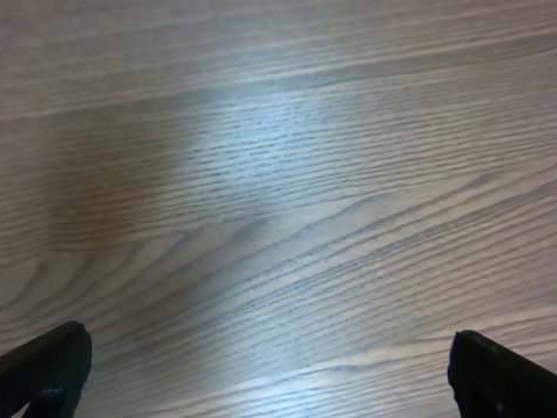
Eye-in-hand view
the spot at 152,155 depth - 244 millimetres
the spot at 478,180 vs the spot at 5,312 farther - The spot at 478,180
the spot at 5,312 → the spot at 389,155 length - 281 millimetres
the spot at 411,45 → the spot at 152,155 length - 195 millimetres
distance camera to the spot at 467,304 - 305 millimetres
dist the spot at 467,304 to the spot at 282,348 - 154 millimetres
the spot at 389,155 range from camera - 276 millimetres
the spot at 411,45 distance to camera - 268 millimetres
